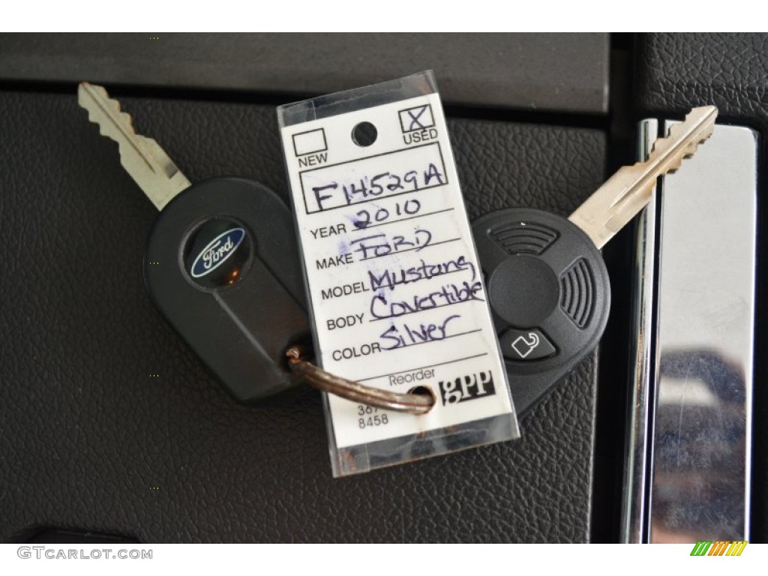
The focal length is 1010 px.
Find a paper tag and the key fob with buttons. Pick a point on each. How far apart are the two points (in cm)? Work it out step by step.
Paper tag: pixel (392, 272), depth: about 23.2 cm
Key fob with buttons: pixel (567, 267), depth: about 24.3 cm
Difference across the image: about 4.2 cm
Depth difference = 24.3 - 23.2 = 1.1 cm
Straight-line distance = sqrt(difference across the image^2 + depth difference^2) = sqrt(4.2^2 + 1.1^2) = 4.3 cm
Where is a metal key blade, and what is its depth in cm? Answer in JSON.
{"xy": [640, 178], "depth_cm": 24.9}
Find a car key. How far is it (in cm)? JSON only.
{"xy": [216, 259], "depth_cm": 24.3}
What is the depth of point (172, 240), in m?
0.246
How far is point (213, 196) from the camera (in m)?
0.248
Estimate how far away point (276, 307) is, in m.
0.239
